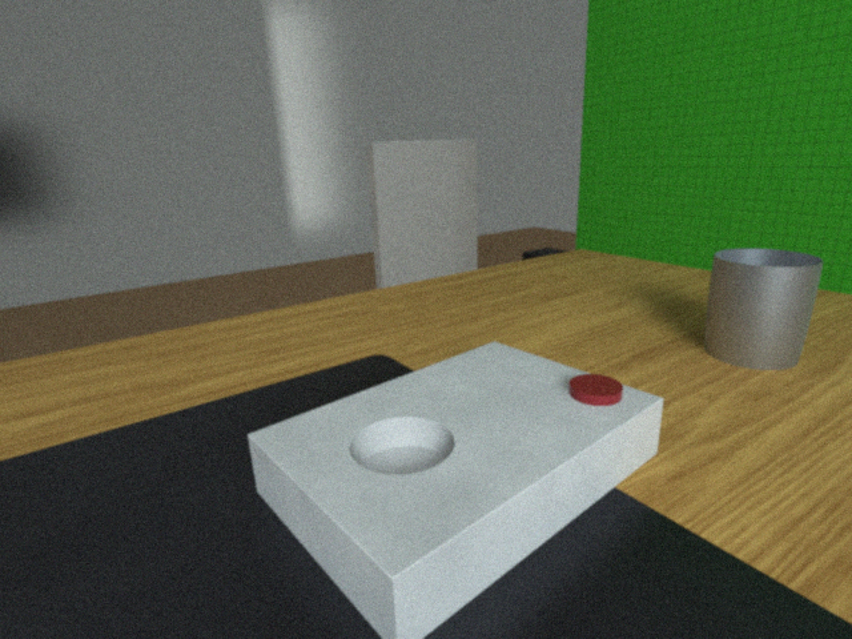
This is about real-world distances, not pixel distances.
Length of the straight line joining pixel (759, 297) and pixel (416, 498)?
roughly 32.1 cm

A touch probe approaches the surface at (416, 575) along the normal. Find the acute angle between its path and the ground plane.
roughly 0 deg

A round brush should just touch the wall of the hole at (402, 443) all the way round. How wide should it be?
roughly 5.2 cm

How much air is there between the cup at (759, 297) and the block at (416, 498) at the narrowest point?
roughly 16.1 cm

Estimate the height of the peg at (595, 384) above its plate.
roughly 0.6 cm

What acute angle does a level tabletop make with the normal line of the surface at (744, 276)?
roughly 0 deg

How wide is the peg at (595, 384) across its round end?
roughly 2.9 cm

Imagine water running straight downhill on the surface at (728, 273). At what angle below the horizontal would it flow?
roughly 90 deg

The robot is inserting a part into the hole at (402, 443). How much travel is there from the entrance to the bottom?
roughly 1.8 cm

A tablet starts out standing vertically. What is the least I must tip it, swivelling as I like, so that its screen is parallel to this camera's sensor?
roughly 18 deg

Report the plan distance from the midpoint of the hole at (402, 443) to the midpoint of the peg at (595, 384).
roughly 11.9 cm

